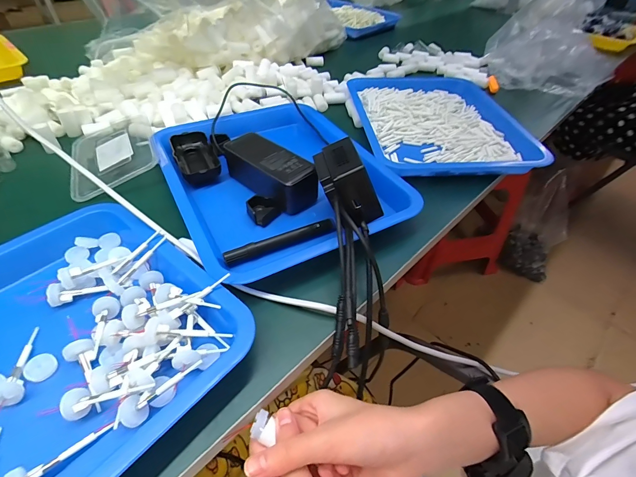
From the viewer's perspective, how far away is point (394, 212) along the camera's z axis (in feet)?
1.38

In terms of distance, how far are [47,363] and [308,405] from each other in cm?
21.4

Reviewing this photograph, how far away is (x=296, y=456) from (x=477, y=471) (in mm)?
164

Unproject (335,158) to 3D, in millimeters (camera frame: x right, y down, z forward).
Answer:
(19, -86, 360)

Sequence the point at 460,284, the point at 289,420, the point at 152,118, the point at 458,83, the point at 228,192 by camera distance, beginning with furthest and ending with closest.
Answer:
the point at 460,284 → the point at 458,83 → the point at 152,118 → the point at 228,192 → the point at 289,420

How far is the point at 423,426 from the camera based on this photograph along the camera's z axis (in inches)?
9.25

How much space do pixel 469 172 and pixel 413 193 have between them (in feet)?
0.45

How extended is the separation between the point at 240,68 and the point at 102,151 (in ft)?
0.96

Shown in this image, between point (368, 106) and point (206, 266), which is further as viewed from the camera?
point (368, 106)

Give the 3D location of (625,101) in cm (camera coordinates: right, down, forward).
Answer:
(130.5, -58.2, 141.5)

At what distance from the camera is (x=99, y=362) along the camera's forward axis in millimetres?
269

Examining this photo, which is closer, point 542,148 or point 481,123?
point 542,148

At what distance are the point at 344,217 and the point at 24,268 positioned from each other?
329 mm

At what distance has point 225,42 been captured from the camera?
0.63m

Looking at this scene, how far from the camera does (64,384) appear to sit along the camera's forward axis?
0.27 meters

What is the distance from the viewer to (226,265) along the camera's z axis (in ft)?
1.11

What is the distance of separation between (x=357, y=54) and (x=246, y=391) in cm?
107.8

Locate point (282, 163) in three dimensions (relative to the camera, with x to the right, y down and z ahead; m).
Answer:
(-0.043, -0.091, 0.405)

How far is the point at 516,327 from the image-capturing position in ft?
4.28

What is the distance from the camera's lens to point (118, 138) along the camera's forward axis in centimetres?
49.1

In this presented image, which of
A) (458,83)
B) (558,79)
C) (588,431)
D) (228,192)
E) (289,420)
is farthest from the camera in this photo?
(558,79)

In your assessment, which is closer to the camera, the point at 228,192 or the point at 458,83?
the point at 228,192

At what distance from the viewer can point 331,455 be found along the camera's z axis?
0.23 metres
